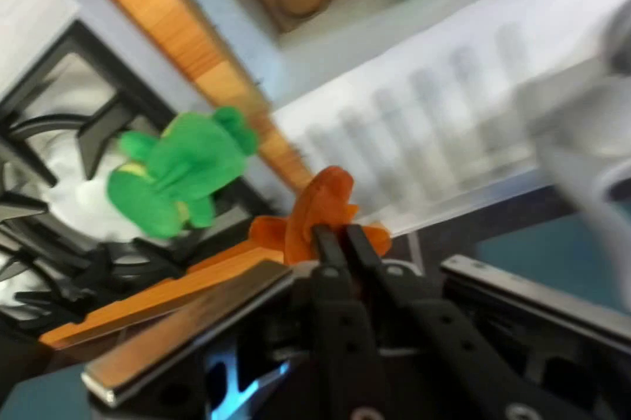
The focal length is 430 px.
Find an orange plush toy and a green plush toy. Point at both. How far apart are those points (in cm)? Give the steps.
Orange plush toy: at (333, 215), depth ≈ 16.9 cm
Green plush toy: at (187, 163), depth ≈ 18.3 cm
Offset in the image plane ≈ 6.4 cm
Depth offset = 18.3 − 16.9 = 1.4 cm
Total distance = √(offset in the image plane² + depth offset²) = √(6.4² + 1.4²) = 6.6 cm
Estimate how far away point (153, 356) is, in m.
0.09
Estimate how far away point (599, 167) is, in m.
0.14
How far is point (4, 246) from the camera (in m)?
0.27
